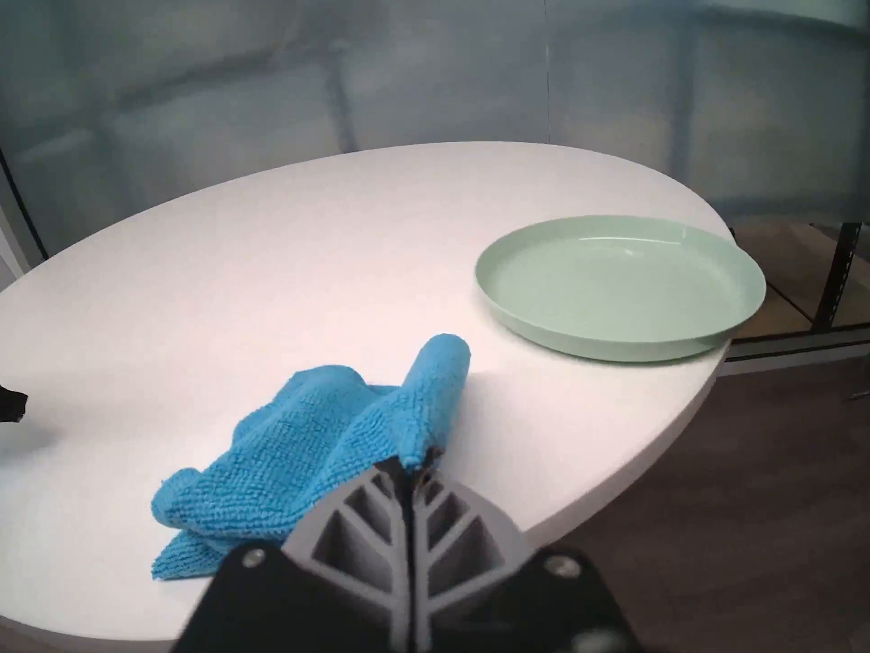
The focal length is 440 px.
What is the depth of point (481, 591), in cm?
6.9
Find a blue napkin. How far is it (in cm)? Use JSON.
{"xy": [332, 424], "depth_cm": 16.0}
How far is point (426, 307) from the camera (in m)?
0.315
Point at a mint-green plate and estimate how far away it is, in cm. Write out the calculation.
Position in the image: (634, 290)
Endpoints: (480, 288), (765, 288)
Size in the image = 765 - 480 = 285 px
Physical size ≈ 17.6 cm
Distance from the camera = focal length × physical size / size in the image = 440 × 17.6 / 285 = 27.2 cm
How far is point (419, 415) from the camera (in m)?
0.125
